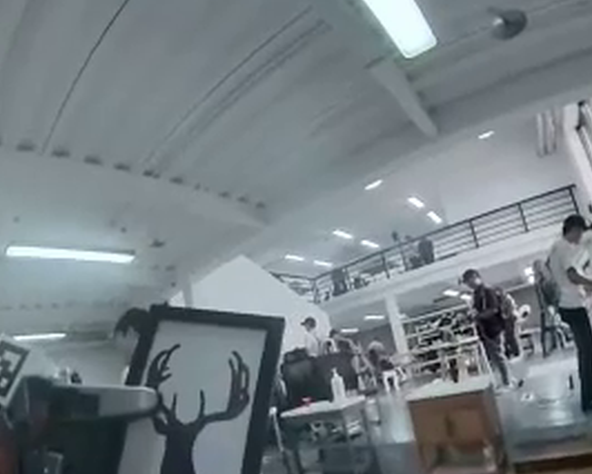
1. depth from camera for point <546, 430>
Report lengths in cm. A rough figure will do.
172 cm
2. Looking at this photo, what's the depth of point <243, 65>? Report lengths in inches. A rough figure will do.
83 in
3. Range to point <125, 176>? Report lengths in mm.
2753 mm
